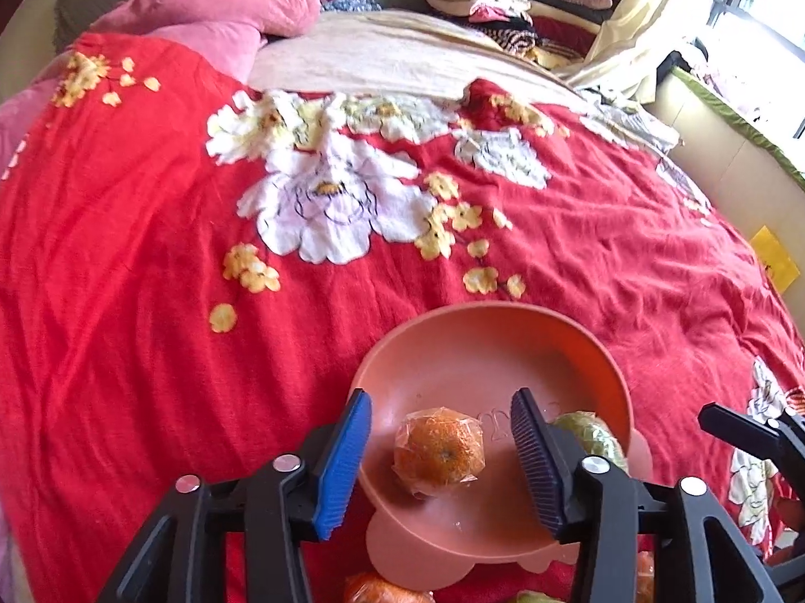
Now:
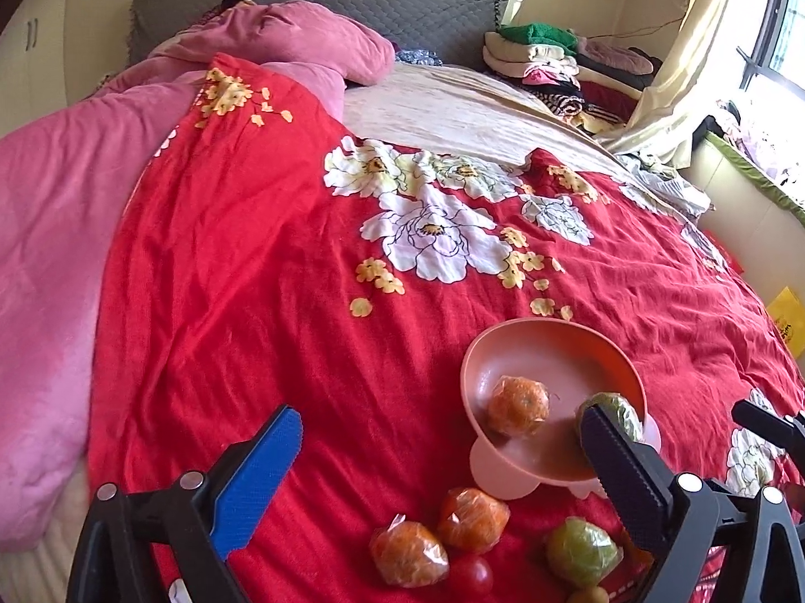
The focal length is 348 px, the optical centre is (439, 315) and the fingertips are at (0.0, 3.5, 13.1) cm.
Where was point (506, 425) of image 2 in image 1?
[420, 487]
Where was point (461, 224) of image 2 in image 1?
[369, 177]
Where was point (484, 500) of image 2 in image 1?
[390, 600]
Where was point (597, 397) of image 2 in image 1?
[561, 421]
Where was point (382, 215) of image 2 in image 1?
[266, 180]
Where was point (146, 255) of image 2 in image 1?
out of view
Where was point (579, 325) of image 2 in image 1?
[532, 306]
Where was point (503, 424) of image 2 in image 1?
[415, 486]
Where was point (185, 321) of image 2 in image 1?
[51, 367]
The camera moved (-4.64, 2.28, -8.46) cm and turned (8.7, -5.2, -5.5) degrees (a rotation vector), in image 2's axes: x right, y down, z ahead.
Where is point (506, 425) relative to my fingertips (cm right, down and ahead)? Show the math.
In image 1: (420, 487)
Lens distortion: small
Without the rotation = (420, 487) rotated by (-8.7, 5.2, 5.5) degrees = (431, 557)
Shift in y = 557 − 425 = 132 px
Pixels from centre = 557 − 315 = 242 px
Depth = (focal length × move down − pixels from centre × move ahead) / shift = (348 × 2.28 − 242 × (-8.46)) / 132 = (793.44 − (-2047.32)) / 132 = 2840.76 / 132 = 21.5 cm
Right of the camera ≈ 4.4 cm
Down from the camera ≈ 7.2 cm
Offset = (right, down, depth) − fingertips = (4.4, 7.2, 21.5) − (0.0, 3.5, 13.1) = (4.4, 3.7, 8.4) cm
Would closing now pinch that exact spot? no
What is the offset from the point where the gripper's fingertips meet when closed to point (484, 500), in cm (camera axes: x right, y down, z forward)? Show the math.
In image 1: (390, 600)
Lens distortion: too large to triangulate
Depth ≈ 16.7 cm
Right of the camera ≈ 2.4 cm
Down from the camera ≈ 10.0 cm
Offset = (right, down, depth) − fingertips = (2.4, 10.0, 16.7) − (0.0, 3.5, 13.1) = (2.4, 6.5, 3.6) cm
Would closing now pinch that exact spot? no
